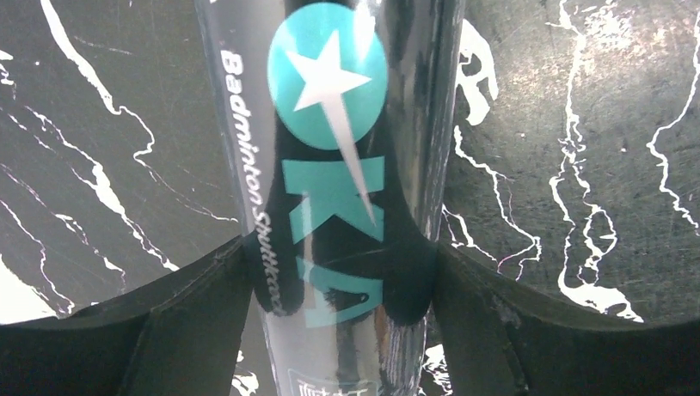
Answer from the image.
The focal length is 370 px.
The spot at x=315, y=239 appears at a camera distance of 10.2 centimeters.
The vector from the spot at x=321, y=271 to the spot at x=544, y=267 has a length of 11.4 centimeters.
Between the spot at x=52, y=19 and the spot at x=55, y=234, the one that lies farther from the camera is the spot at x=55, y=234.
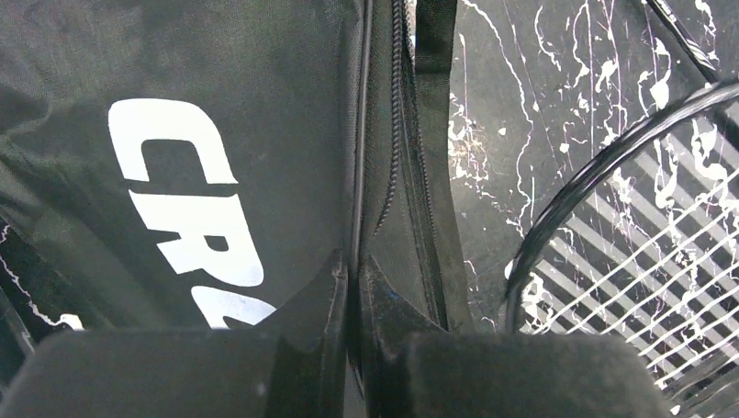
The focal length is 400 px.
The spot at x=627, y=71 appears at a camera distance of 26.5 centimeters.
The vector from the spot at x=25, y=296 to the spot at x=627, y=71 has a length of 38.2 centimeters.
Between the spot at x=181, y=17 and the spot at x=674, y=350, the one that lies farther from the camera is the spot at x=674, y=350.
